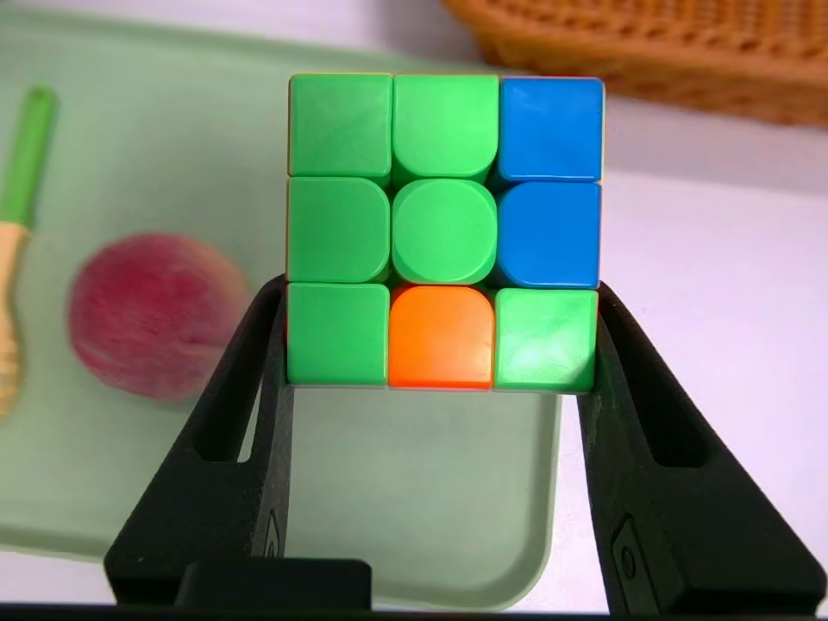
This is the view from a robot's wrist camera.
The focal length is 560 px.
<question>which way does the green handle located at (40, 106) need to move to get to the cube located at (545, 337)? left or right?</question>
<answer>right</answer>
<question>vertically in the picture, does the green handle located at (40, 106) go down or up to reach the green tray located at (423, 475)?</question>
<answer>down</answer>
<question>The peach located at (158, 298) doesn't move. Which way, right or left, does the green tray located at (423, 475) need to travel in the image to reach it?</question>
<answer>left</answer>
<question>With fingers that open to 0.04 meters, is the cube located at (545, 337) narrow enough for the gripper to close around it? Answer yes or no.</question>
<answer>yes</answer>
